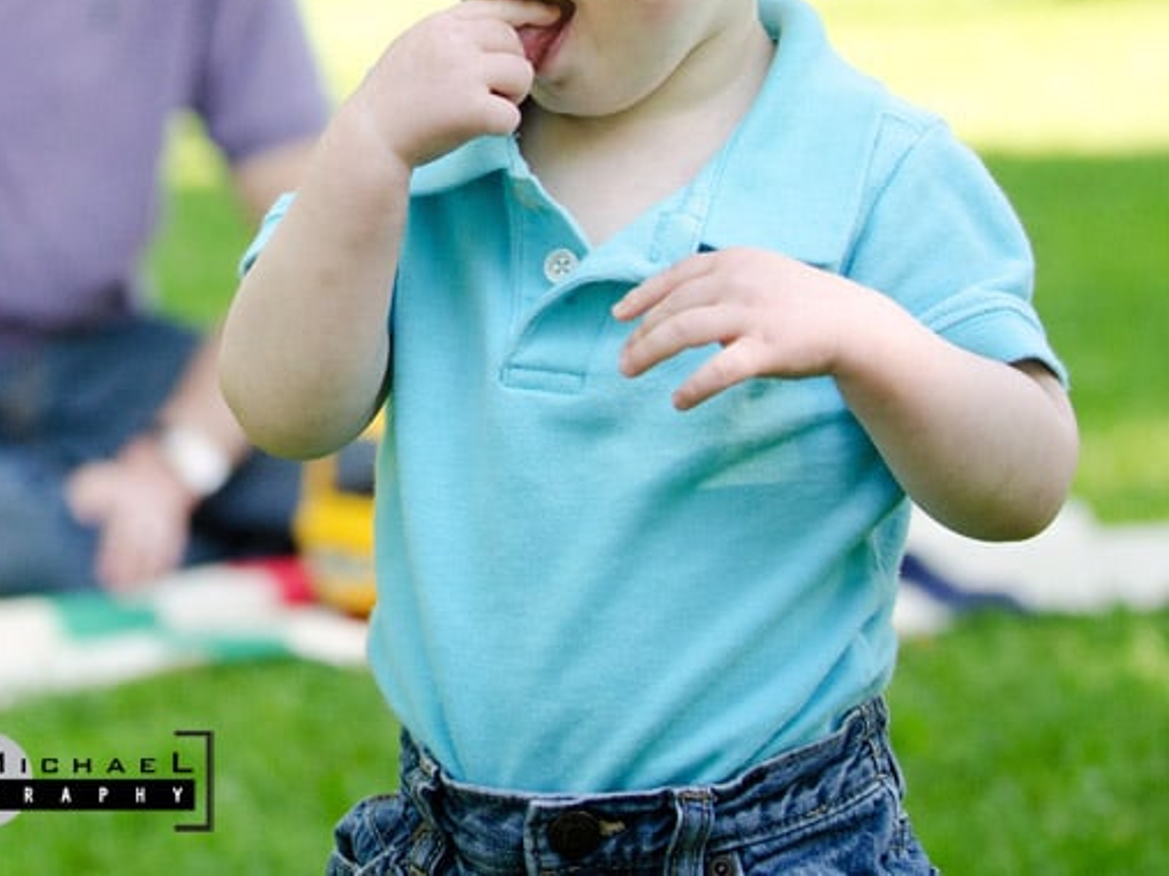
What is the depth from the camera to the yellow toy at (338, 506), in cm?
753.9
